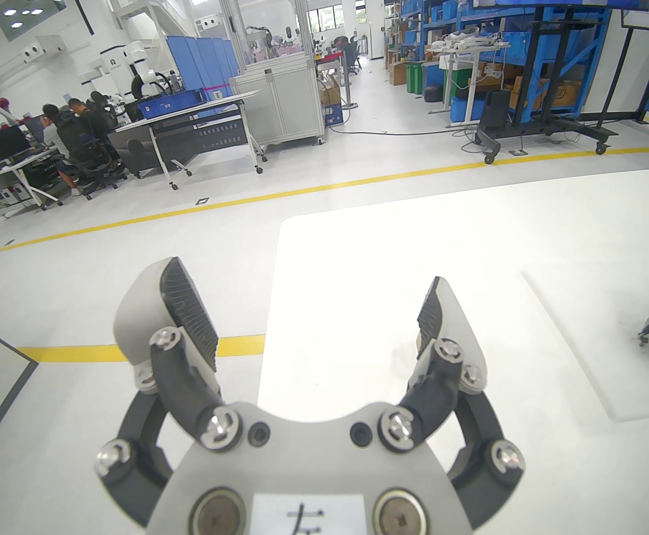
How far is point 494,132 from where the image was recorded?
203.3 cm

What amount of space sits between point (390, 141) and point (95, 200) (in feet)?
12.339

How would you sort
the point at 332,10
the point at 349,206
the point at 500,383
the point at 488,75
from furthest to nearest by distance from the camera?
1. the point at 332,10
2. the point at 488,75
3. the point at 349,206
4. the point at 500,383

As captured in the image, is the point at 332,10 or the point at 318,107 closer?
the point at 318,107

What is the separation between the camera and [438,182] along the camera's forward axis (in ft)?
6.190

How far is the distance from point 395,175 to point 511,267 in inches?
77.13

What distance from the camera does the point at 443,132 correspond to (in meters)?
2.577

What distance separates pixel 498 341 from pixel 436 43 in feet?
12.384

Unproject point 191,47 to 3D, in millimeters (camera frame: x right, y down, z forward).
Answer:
(-2562, -4532, 4664)

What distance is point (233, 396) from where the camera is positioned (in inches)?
38.48

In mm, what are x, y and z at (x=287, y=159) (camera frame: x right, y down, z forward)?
(-317, -1231, 2739)

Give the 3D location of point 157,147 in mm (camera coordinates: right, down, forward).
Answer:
(-1741, -1328, 2576)

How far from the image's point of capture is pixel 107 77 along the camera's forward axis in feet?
9.289

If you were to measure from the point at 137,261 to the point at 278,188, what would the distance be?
1.321m

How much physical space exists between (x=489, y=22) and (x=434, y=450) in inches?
165.05

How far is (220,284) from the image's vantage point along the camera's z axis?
1.480 m

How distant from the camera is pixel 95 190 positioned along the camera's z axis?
3.296m

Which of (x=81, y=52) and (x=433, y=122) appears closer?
(x=433, y=122)

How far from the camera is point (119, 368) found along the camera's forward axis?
3.889 feet

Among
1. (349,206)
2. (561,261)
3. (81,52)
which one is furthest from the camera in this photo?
(81,52)

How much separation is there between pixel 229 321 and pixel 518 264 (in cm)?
122.6

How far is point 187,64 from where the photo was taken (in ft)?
15.619

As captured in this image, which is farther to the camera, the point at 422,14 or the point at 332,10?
the point at 332,10
